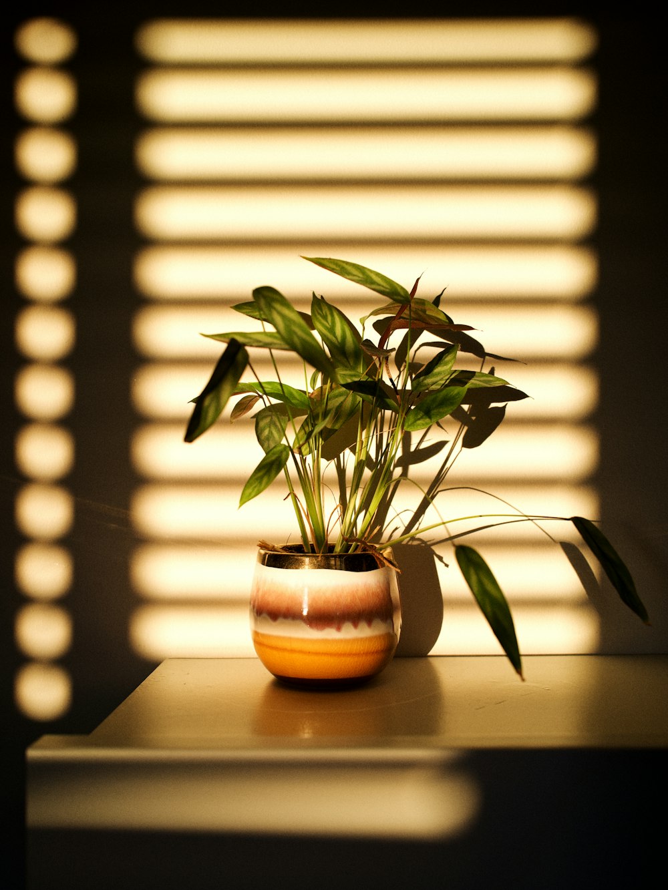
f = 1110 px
Can I get the width of the ceramic pot? Report lengths in cm. Return JSON.
=> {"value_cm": 13.6}
Which of the potted plant or the green leaf at <490, 601> is the shorter distance from the camera? Return JSON.
=> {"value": "green leaf"}
Let's figure out how wide the potted plant is. Report lengths in cm. Return JSON.
=> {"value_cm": 38.0}
Estimate the camera's range to the ceramic pot. Report lengths in cm. Return JSON.
=> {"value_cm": 97.3}
